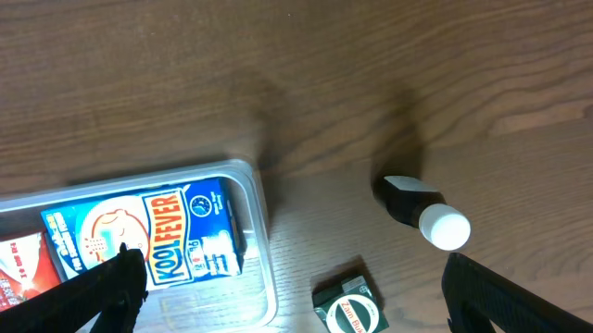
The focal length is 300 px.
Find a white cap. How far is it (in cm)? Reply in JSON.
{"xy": [443, 226], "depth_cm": 21.0}
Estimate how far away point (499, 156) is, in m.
0.316
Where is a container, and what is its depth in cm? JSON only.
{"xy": [225, 304], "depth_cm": 34.2}
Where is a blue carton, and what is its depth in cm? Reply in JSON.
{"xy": [170, 220], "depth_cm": 28.8}
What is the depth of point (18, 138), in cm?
30.2
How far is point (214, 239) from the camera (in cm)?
29.2
